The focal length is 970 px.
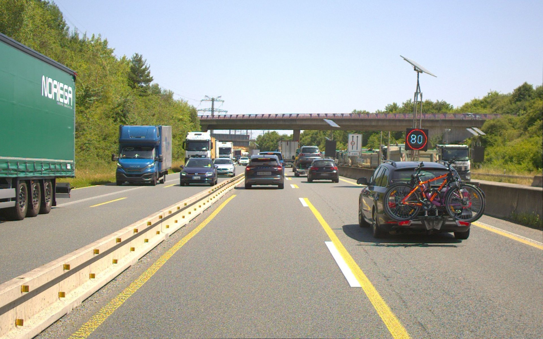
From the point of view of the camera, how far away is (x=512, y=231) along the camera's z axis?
1980 centimetres

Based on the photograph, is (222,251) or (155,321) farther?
(222,251)

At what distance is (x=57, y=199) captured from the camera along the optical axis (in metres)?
25.1

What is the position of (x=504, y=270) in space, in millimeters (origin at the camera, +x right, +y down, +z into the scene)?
(3212, 1419, 13234)

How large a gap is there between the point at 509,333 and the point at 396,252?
7.09m

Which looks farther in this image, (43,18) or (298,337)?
(43,18)

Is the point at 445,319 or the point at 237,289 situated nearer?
the point at 445,319

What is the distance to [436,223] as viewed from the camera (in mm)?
16014

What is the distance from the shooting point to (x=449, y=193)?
16.0 meters

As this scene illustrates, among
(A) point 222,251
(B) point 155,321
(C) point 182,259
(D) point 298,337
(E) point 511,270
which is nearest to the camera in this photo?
(D) point 298,337

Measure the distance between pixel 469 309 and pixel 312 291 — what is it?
1.92 meters

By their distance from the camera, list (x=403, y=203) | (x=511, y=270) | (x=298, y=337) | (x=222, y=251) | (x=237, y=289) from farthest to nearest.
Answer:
(x=403, y=203)
(x=222, y=251)
(x=511, y=270)
(x=237, y=289)
(x=298, y=337)

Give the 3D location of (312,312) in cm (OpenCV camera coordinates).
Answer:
(42, 143, 952)

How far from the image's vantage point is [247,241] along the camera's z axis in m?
17.0

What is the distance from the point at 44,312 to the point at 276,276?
14.4 feet

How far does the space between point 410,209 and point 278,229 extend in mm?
4282

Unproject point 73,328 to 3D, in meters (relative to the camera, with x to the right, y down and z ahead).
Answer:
(-1.72, 1.41, 8.46)

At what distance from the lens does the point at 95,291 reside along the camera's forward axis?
10025 millimetres

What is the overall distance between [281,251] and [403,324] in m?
6.60

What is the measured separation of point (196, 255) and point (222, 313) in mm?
5391

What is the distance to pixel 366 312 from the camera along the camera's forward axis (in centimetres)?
950

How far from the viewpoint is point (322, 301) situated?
1024 centimetres

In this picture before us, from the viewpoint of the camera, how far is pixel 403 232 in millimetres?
16511
